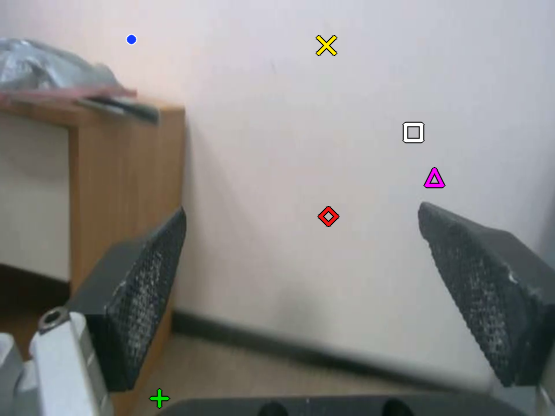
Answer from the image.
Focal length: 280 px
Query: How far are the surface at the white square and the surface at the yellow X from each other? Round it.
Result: My estimate is 0.24 metres.
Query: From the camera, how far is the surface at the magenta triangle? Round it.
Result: Around 0.65 metres.
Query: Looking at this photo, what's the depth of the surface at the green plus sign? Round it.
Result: That's 0.60 metres.
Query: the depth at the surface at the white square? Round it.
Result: Looks like 0.63 metres.
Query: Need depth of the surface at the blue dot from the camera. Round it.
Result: 0.61 metres from the camera.
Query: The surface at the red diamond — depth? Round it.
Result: I'd say 0.68 metres.
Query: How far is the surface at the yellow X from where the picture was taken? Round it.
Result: 0.60 metres or so.
